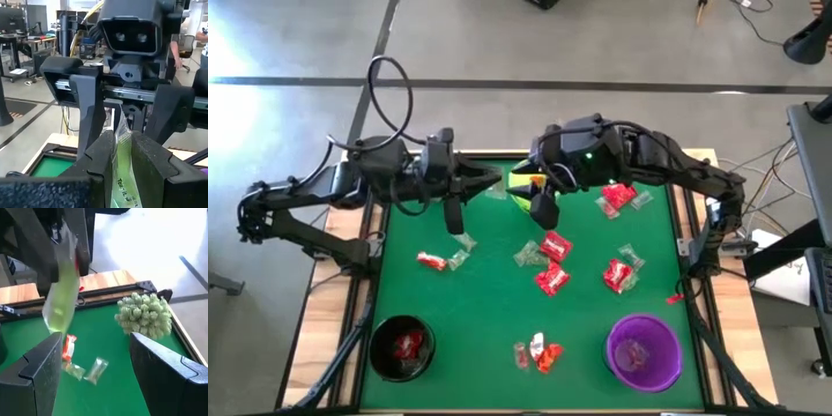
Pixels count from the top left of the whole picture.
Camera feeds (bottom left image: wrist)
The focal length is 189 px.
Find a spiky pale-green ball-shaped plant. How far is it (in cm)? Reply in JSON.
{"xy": [144, 315], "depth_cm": 49.0}
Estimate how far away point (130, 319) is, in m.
0.52
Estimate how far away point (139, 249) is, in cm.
247.1
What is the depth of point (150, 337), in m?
0.51
